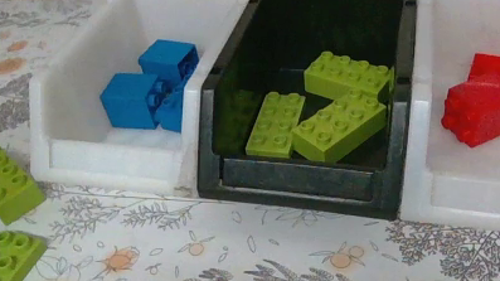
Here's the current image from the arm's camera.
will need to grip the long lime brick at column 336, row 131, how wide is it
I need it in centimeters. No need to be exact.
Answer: For the long lime brick at column 336, row 131, the width is 4 cm.
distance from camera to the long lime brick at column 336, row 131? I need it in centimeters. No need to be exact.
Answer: The distance from the camera to the long lime brick at column 336, row 131 is 34 cm.
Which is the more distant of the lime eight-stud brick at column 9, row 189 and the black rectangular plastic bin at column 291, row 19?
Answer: As for the lime eight-stud brick at column 9, row 189 and the black rectangular plastic bin at column 291, row 19, the farther away is the black rectangular plastic bin.
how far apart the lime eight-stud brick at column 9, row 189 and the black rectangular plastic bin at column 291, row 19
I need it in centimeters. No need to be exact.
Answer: From the lime eight-stud brick at column 9, row 189 to the black rectangular plastic bin at column 291, row 19 it is 24 cm.
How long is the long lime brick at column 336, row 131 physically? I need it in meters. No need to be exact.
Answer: Measured along its longest side, the long lime brick at column 336, row 131 is about 0.07 m.
